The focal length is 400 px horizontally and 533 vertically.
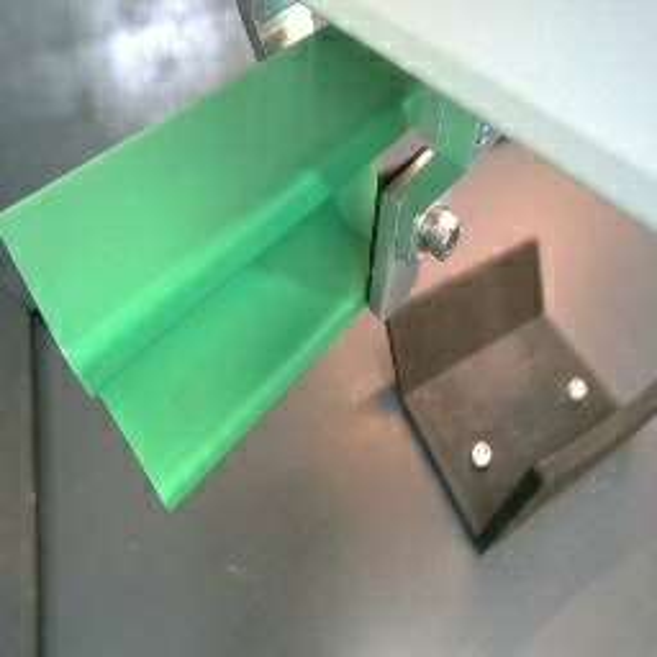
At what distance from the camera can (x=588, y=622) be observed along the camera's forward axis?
19.6 centimetres

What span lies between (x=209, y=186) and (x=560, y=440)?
229 mm

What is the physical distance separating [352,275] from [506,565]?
5.99 inches

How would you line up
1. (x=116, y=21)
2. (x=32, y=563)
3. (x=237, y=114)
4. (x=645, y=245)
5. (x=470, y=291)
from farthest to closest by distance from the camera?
(x=645, y=245), (x=116, y=21), (x=470, y=291), (x=32, y=563), (x=237, y=114)

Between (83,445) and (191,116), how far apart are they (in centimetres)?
19.0

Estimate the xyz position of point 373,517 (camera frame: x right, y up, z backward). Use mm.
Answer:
(29, -76, -218)

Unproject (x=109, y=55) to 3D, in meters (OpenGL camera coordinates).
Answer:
(-0.146, 0.143, -0.275)

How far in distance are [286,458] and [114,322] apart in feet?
0.547

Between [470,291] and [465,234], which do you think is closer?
[470,291]

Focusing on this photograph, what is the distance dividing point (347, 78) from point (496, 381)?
7.41 inches

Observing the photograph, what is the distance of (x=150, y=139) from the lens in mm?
100

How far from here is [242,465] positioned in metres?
0.230

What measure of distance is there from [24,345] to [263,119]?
0.232 meters

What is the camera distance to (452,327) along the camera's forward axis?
0.830 ft

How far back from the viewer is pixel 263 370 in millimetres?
123

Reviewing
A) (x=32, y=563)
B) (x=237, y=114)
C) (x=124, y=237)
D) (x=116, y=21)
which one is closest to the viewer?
(x=124, y=237)

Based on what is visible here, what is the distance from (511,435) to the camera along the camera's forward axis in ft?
0.769

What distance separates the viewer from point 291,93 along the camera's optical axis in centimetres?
11.1

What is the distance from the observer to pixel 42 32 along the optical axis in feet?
0.858

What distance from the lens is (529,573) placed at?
0.206m

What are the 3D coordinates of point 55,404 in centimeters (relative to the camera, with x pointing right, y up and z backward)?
(-16.4, -3.4, -24.6)

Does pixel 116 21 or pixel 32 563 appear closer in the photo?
pixel 32 563

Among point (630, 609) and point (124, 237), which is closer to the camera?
point (124, 237)
